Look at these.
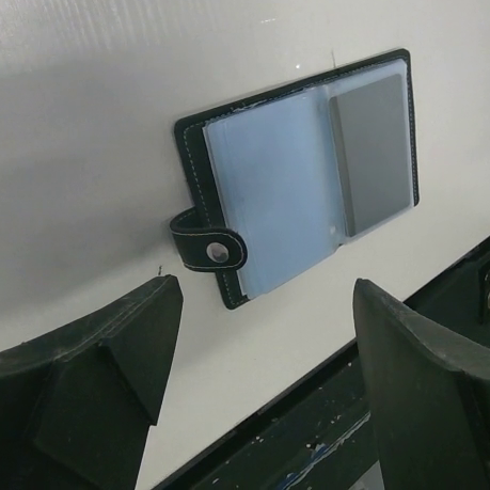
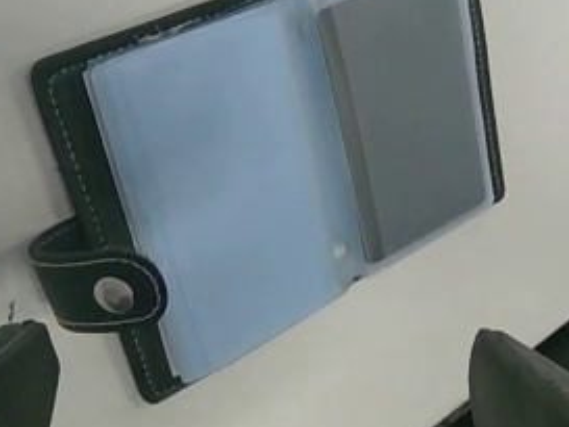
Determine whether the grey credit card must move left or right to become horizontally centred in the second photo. left
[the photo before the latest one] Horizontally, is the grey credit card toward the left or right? right
